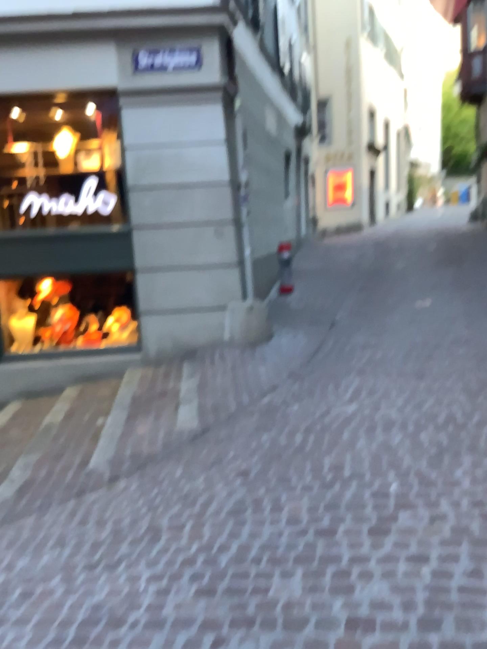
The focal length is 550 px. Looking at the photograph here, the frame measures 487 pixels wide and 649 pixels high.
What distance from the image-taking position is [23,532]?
10.2 ft

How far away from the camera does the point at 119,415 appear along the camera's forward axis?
15.6 ft

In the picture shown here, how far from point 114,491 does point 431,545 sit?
197 cm

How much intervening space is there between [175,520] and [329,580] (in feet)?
3.36

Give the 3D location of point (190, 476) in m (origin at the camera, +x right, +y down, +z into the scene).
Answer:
(-0.33, 1.00, 3.44)

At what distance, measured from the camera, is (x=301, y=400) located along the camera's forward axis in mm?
4445

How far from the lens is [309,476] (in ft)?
10.2

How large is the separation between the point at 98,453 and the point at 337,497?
2.01 m

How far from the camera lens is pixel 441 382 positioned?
4301mm

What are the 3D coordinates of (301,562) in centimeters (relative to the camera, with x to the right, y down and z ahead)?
(25, 103, 230)

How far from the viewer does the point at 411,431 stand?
3521 millimetres

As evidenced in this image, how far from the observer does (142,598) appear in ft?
7.40

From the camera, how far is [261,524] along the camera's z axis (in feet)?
8.77

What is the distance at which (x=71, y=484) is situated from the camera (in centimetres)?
369

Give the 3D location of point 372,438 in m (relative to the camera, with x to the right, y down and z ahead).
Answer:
(0.84, 0.78, 3.51)

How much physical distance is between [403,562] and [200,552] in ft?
2.98
